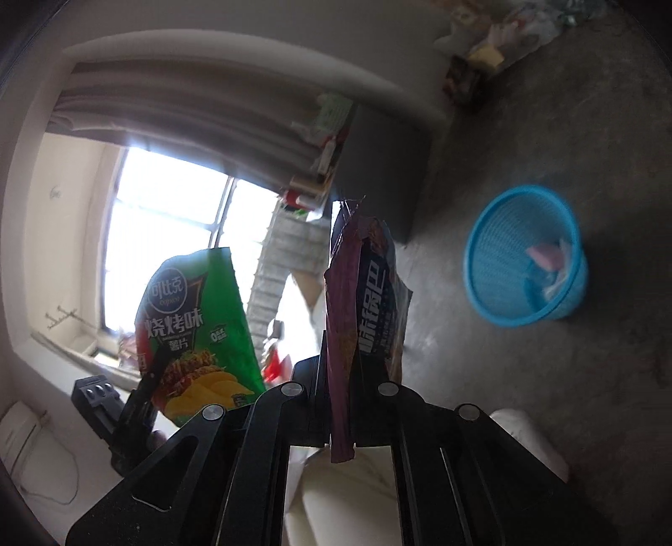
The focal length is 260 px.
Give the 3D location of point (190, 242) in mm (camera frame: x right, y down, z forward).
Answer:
(-1532, -332, 2248)

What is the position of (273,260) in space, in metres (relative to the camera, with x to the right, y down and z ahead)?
(-0.660, -0.147, 2.386)

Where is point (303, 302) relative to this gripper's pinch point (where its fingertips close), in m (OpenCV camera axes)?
(-0.104, 0.032, 0.537)

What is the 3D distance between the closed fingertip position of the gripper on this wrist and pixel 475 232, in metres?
0.444

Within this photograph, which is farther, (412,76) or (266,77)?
(266,77)

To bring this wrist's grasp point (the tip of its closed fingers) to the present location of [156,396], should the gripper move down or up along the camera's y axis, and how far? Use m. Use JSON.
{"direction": "down", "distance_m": 0.114}

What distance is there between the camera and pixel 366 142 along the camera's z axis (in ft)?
3.279

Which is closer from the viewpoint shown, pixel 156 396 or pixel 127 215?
pixel 156 396

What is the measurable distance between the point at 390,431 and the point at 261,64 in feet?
4.747

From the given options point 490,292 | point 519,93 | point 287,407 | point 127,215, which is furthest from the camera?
point 127,215

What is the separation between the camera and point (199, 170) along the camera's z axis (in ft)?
6.928

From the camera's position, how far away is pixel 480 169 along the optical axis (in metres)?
0.753

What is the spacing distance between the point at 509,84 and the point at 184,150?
1.486 meters

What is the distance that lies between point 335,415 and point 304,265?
2.434 meters

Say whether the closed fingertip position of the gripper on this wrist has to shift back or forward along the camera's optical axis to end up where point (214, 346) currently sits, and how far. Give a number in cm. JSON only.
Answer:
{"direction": "forward", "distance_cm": 15.5}

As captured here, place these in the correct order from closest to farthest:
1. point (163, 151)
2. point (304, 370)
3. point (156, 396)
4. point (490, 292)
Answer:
point (304, 370) < point (156, 396) < point (490, 292) < point (163, 151)

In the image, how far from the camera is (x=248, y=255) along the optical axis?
2.306m

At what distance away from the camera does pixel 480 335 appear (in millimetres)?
626

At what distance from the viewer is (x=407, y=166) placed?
1069 millimetres

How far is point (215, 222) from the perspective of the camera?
226.7cm

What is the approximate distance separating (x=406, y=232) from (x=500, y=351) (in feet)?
2.302

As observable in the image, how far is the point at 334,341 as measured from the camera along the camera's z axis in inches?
3.66

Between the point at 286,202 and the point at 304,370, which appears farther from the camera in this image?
the point at 286,202

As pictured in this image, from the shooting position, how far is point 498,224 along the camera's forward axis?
445 millimetres

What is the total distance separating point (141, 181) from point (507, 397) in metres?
3.109

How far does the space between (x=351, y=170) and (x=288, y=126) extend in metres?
0.496

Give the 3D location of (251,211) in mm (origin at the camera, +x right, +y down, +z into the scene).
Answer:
(-834, -593, 2204)
